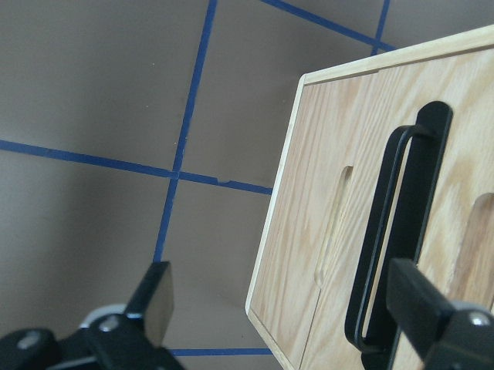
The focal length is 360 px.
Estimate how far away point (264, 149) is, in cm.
46.3
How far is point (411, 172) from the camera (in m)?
0.250
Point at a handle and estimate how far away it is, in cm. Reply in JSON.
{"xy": [428, 134], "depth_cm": 24.3}
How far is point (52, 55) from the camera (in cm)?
36.6
